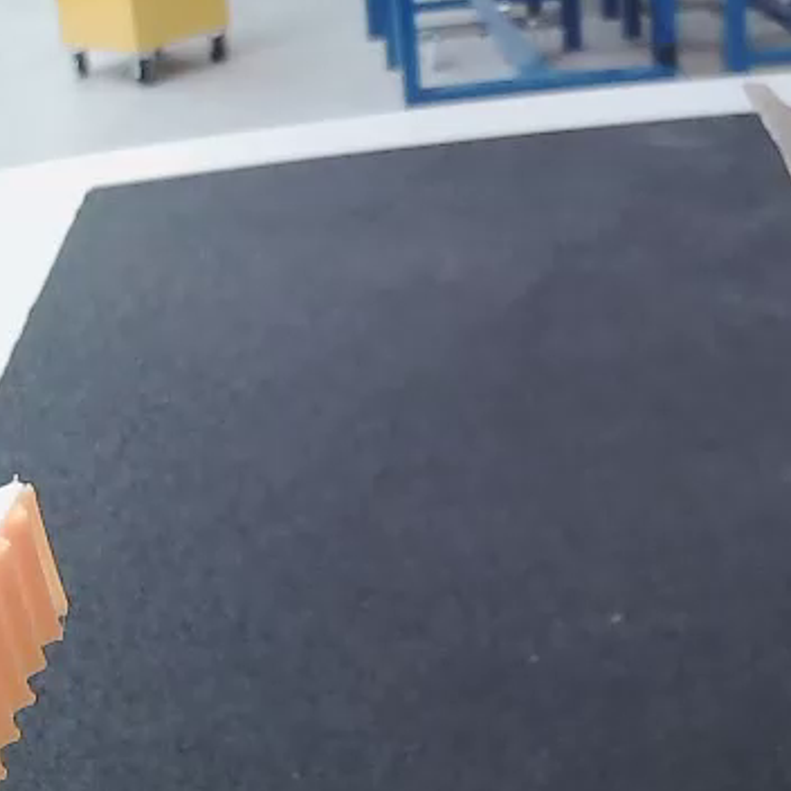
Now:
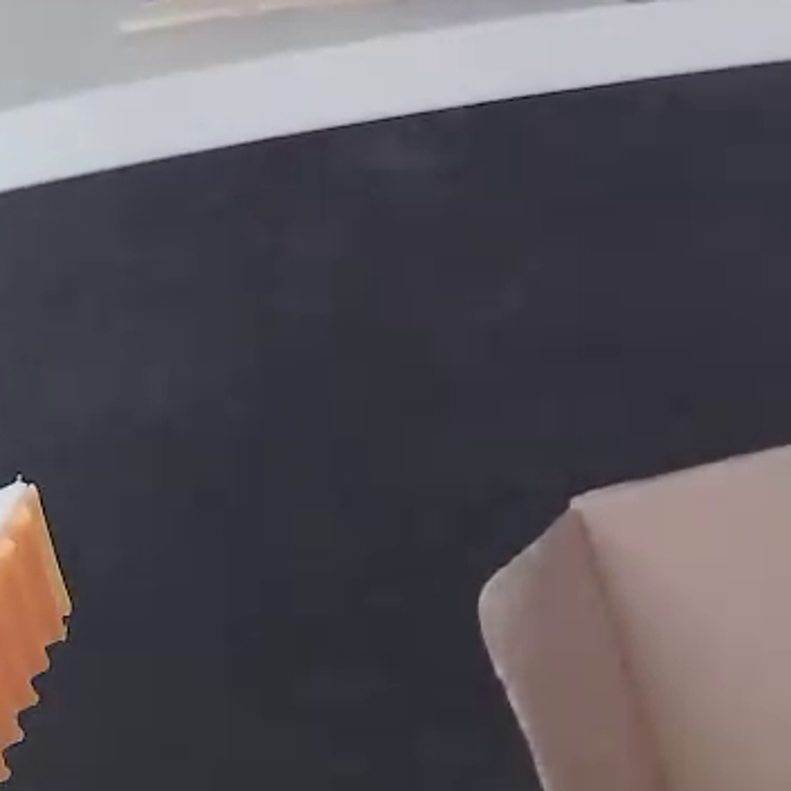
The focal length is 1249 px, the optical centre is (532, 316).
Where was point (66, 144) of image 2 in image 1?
[357, 137]
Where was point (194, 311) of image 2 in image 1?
[477, 223]
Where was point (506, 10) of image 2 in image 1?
hidden
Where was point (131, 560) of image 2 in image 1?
[409, 360]
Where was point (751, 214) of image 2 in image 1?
out of view
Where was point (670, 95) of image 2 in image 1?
out of view
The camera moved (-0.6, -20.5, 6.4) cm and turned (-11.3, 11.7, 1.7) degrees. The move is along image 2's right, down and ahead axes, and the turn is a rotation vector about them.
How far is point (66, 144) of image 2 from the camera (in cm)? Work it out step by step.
Same point in image 1: (357, 137)
Lens distortion: too large to triangulate
Depth ≈ 84.5 cm
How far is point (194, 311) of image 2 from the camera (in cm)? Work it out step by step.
Same point in image 1: (477, 223)
Lens distortion: too large to triangulate
Depth ≈ 67.7 cm
